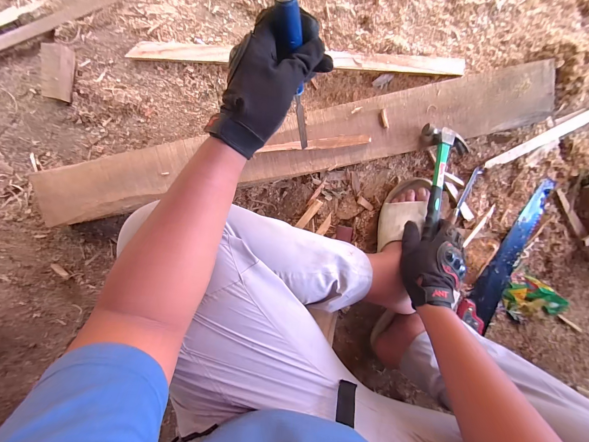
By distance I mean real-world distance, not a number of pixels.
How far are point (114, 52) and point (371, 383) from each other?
3.170 feet

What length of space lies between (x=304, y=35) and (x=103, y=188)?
0.496 m

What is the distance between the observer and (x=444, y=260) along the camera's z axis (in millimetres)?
415

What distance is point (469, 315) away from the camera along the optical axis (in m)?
0.591

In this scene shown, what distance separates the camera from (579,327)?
623mm

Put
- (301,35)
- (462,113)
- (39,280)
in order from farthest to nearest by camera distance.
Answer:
1. (39,280)
2. (462,113)
3. (301,35)

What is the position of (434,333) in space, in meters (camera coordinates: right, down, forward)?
(0.216, 0.173, 0.384)

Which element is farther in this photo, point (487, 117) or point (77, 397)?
point (487, 117)

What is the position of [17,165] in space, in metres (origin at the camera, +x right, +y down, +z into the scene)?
(-0.615, -0.124, 0.554)

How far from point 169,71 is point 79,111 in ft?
0.688

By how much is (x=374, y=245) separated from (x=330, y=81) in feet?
1.286

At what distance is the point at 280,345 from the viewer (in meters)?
0.347

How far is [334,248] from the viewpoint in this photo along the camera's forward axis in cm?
43.4

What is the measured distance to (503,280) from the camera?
1.969 feet

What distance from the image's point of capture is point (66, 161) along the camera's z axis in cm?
55.7

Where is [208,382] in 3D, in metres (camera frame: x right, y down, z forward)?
(-0.113, 0.213, 0.329)

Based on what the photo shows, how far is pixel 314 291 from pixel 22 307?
70.1 centimetres

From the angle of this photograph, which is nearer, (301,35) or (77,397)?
(77,397)

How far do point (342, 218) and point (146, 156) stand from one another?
0.436m

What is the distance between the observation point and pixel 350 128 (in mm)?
513

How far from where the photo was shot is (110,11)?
20.54 inches

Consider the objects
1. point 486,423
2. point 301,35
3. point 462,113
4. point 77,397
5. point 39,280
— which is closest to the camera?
point 77,397

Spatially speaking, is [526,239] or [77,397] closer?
[77,397]
